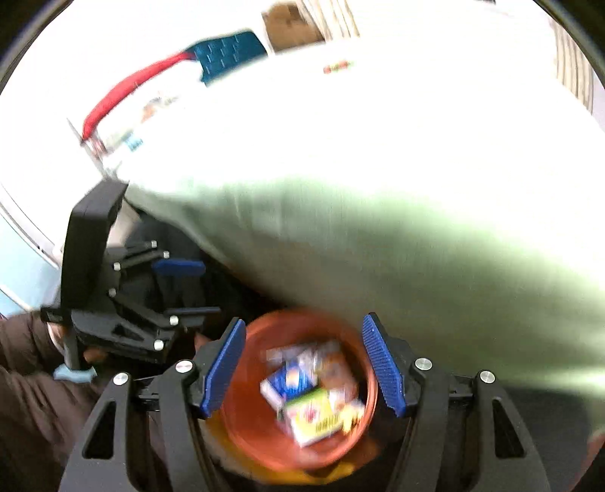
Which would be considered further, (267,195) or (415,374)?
(267,195)

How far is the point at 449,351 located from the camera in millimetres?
137

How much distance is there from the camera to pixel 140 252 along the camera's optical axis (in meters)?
0.194

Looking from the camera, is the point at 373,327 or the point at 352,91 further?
the point at 352,91

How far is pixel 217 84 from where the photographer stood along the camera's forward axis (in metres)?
1.115

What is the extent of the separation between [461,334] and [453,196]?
84 mm

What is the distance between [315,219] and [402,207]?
0.057 meters

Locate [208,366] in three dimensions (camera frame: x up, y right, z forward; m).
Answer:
(-0.038, -0.035, 0.074)

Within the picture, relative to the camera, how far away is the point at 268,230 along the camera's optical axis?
0.189 meters

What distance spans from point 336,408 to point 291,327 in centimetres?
17.1

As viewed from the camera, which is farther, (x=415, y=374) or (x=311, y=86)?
(x=311, y=86)

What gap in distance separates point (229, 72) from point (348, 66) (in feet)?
5.449

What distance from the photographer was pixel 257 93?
40.0 cm

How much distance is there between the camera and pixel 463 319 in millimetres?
109

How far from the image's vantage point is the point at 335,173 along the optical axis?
13.8cm

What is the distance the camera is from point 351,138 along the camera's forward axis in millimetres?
150

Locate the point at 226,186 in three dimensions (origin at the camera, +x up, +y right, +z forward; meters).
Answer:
(0.072, -0.074, 0.205)

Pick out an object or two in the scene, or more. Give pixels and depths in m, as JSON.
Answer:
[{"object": "green-and-yellow box", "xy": [314, 416], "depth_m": 0.347}, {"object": "blue-and-white box", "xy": [289, 379], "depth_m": 0.376}]
